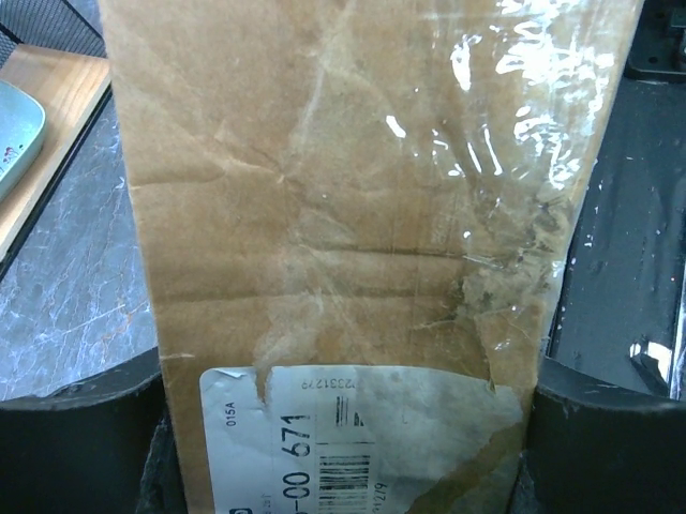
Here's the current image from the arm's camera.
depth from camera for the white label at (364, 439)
80 mm.
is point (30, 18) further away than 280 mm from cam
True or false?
True.
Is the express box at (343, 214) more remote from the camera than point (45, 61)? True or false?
False.
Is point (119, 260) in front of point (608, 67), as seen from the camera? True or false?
False.
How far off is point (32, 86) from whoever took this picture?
438 mm.
